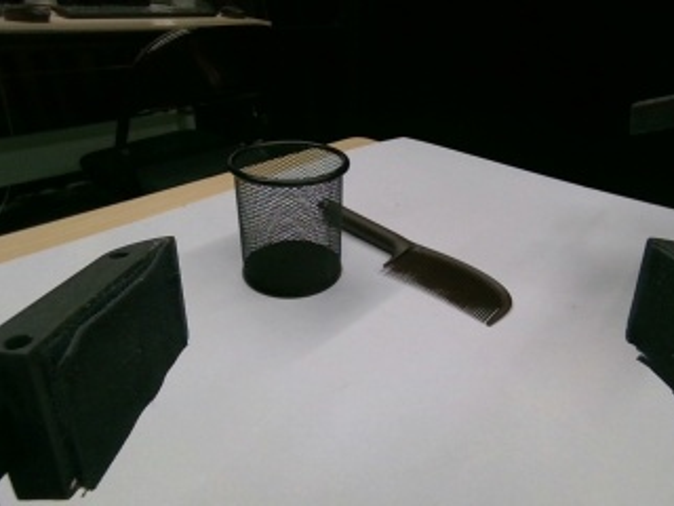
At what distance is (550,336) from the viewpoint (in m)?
0.326

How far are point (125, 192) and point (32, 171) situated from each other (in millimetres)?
661

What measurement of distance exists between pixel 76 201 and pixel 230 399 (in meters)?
1.967

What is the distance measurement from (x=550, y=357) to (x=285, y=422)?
18.5 cm

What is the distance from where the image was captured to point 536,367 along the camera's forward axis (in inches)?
11.71

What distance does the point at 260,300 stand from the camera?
361 millimetres

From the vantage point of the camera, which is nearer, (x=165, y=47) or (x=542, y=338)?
(x=542, y=338)

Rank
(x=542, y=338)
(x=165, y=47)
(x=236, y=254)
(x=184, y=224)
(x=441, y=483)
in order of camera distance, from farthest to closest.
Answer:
1. (x=165, y=47)
2. (x=184, y=224)
3. (x=236, y=254)
4. (x=542, y=338)
5. (x=441, y=483)

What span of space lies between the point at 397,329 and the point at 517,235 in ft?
0.691

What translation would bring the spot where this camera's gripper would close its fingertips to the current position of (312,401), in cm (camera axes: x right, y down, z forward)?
(-3.4, 8.2, 16.3)

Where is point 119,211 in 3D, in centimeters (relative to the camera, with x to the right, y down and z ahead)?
(-24.2, -4.6, 53.0)

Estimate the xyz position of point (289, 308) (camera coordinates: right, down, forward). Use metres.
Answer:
(-0.035, 0.043, 0.352)

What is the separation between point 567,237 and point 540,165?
92.0 centimetres

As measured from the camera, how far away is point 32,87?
1570mm

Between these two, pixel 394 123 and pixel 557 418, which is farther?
pixel 394 123

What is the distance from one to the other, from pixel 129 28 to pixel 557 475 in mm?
1225

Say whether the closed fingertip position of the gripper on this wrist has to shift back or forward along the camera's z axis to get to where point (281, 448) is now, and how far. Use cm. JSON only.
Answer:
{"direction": "forward", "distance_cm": 13.6}

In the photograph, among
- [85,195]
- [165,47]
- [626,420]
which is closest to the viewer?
[626,420]

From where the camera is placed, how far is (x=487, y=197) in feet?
1.799

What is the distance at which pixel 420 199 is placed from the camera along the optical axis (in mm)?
537

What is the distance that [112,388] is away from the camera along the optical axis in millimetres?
82

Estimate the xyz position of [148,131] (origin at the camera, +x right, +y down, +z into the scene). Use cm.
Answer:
(-66.0, -42.8, 166.1)

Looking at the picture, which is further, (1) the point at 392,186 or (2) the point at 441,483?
(1) the point at 392,186

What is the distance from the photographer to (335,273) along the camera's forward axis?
0.381 metres

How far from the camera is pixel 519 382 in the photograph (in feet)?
0.939

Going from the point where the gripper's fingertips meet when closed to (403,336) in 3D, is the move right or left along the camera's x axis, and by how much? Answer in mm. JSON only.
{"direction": "right", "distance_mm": 28}

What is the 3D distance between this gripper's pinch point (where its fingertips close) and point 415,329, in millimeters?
229
